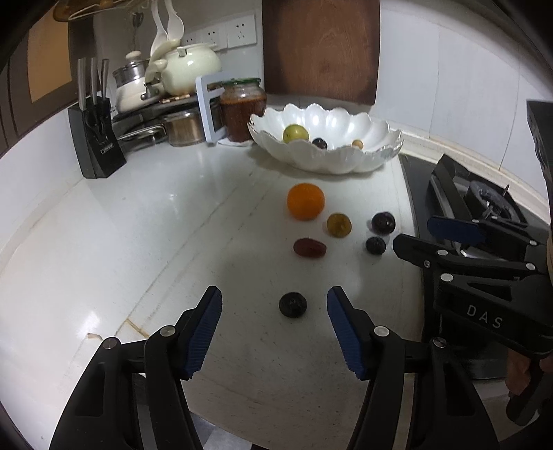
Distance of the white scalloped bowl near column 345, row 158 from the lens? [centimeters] 25.9 cm.
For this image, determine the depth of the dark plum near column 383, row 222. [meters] 0.217 m.
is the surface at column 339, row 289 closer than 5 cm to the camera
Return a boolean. False
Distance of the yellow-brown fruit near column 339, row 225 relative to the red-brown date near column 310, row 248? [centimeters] 4.2 cm.
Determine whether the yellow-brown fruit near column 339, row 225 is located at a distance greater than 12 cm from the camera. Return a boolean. True
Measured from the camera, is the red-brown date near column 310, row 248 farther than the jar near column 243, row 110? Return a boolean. False
